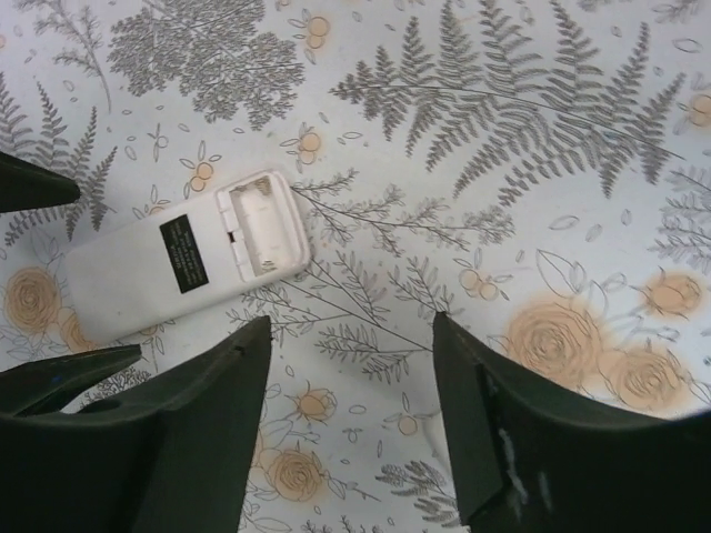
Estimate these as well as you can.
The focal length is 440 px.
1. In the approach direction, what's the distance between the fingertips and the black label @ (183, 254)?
~0.065 m
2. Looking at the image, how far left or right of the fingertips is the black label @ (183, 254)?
left: 0.085 m
